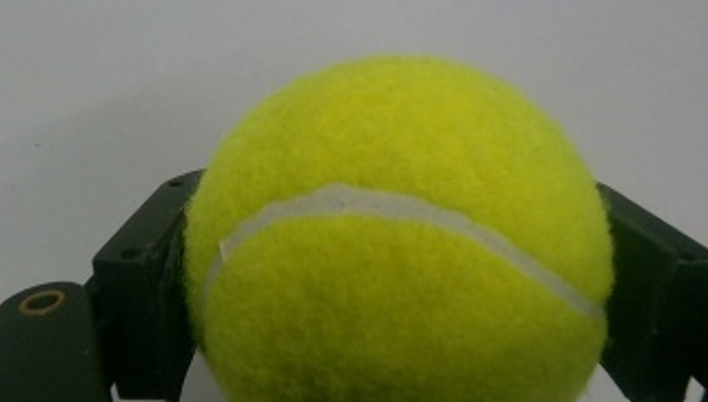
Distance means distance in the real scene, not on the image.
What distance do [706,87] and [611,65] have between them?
4.7 cm

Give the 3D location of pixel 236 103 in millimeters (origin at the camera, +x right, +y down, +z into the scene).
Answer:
(-38, -31, 153)

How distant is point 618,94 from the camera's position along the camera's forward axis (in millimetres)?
198

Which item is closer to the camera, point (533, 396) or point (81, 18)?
point (533, 396)

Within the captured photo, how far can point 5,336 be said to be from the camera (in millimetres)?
59

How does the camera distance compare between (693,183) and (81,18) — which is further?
(693,183)

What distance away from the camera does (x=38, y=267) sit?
0.405 feet

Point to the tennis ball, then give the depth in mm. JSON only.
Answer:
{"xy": [396, 263], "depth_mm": 48}

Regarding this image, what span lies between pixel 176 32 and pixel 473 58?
108 mm

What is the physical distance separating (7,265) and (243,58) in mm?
92

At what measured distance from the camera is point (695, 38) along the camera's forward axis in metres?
0.220

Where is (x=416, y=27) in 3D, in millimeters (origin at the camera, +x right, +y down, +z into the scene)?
(23, -65, 182)

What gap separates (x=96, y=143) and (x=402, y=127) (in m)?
0.120

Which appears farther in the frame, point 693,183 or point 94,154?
point 693,183

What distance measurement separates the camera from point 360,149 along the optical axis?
49 millimetres

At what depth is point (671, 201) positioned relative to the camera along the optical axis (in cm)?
18.7

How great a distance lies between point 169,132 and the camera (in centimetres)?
14.4

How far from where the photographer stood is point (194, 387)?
0.124 meters
